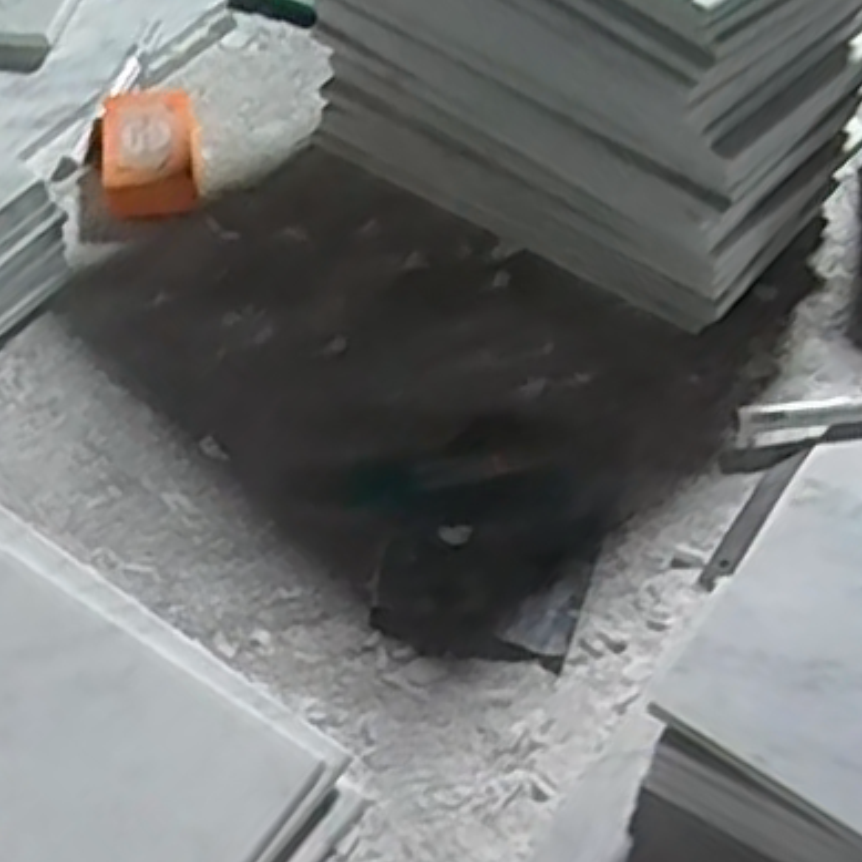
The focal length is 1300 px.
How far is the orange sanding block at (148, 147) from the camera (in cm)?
85.9
